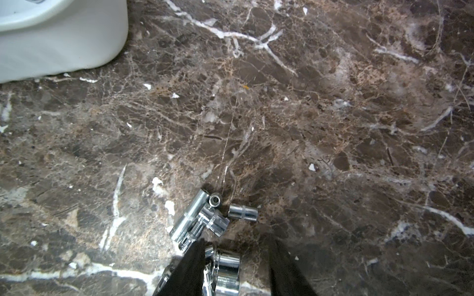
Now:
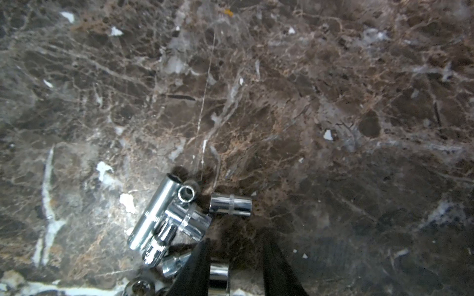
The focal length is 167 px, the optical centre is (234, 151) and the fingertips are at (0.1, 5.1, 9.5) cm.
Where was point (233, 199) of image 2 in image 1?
[245, 208]
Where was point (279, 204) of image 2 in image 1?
[277, 215]
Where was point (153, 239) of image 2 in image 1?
[187, 233]
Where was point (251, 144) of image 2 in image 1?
[258, 170]
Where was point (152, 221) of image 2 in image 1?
[188, 220]
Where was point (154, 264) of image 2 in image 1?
[186, 253]
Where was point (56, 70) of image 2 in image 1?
[135, 117]
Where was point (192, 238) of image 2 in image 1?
[215, 233]
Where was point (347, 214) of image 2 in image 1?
[328, 227]
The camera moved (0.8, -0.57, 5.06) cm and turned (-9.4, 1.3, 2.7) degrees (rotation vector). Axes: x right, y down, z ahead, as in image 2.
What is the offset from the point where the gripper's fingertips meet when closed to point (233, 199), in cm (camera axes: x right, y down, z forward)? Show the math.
Match in image 1: (245, 208)
Lens distortion: small
With the camera's turn undone = (245, 208) rotated by (9.4, -1.3, -2.7) degrees = (243, 178)
Disparity in y = 178 - 199 = -21 px
Pixels from centre = 178 - 151 = 27 px
Depth = (focal length · move down - pixels from centre · move ahead) / disparity = (167 · (-0.57) - 27 · 5.06) / (-21) = (-95.19 - 136.62) / (-21) = -231.81 / (-21) = 11.0 cm
Right of the camera ≈ -0.1 cm
Down from the camera ≈ 2.9 cm
Offset = (right, down, depth) - fingertips = (-0.1, 2.9, 11.0) - (0.1, 5.1, 9.5) = (-0.2, -2.2, 1.5) cm
Between the fingers? no
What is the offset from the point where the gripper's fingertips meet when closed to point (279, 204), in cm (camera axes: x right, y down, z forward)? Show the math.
Match in image 1: (277, 215)
Lens distortion: small, but non-square pixels can throw off triangulation
Depth by eye ≈ 11.3 cm
Right of the camera ≈ 3.0 cm
Down from the camera ≈ 3.4 cm
Offset = (right, down, depth) - fingertips = (3.0, 3.4, 11.3) - (0.1, 5.1, 9.5) = (2.9, -1.7, 1.8) cm
Between the fingers? no
